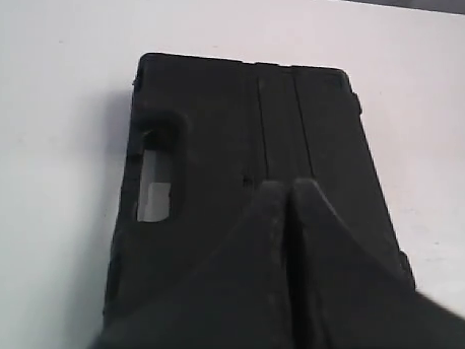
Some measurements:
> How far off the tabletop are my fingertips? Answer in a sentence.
To bring its tips level with the tabletop, the hand must descend 11.0 inches.
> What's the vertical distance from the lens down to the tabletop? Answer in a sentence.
The lens's height over the tabletop is 15.1 inches.
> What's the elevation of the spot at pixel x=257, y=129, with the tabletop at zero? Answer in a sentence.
The spot at pixel x=257, y=129 is 2.2 inches above the tabletop.
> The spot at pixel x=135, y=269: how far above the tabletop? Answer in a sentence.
Relative to the tabletop, the height of the spot at pixel x=135, y=269 is 2.4 inches.
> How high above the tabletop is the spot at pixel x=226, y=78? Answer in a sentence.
Relative to the tabletop, the height of the spot at pixel x=226, y=78 is 2.2 inches.
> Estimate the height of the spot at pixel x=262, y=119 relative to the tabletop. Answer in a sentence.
Measured up from the tabletop, the spot at pixel x=262, y=119 is at 2.2 inches.
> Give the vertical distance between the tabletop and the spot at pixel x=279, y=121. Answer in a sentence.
Measured up from the tabletop, the spot at pixel x=279, y=121 is at 2.2 inches.
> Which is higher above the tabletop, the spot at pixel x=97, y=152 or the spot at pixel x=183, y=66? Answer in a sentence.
The one that's higher is the spot at pixel x=183, y=66.
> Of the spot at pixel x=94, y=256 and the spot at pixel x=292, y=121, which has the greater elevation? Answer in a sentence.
Of the spot at pixel x=94, y=256 and the spot at pixel x=292, y=121, the spot at pixel x=292, y=121 is higher.
